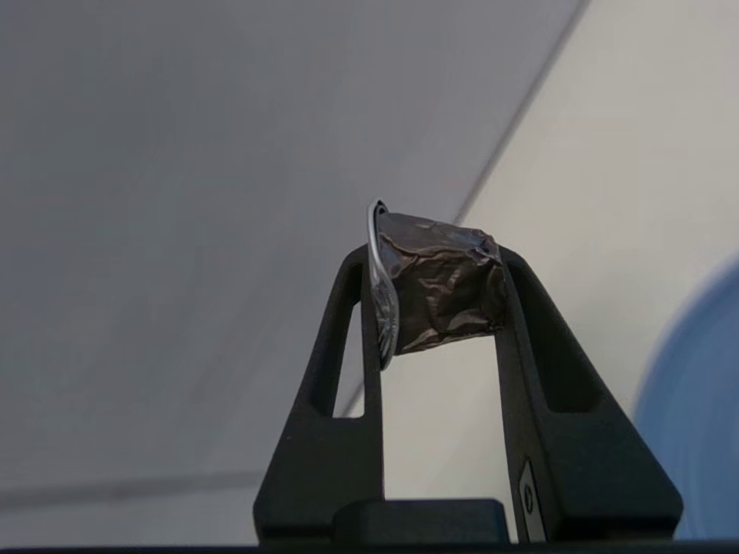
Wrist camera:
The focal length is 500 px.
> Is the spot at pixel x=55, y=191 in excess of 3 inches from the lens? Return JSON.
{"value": true}
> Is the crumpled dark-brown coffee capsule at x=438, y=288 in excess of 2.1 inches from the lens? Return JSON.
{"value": true}
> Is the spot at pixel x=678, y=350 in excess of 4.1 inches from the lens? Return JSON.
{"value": true}
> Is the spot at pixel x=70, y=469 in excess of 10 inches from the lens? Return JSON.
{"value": false}
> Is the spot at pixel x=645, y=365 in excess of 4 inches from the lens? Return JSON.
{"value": true}
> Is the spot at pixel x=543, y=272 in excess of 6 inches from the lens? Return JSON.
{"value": true}
